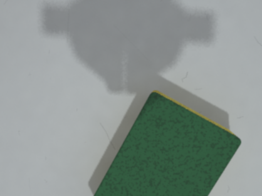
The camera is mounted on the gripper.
estimated depth of the sponge @ (163, 169) - 8 inches
point (70, 181) camera range - 10 inches
point (126, 122) camera depth - 9 inches
point (193, 102) z-depth - 9 inches
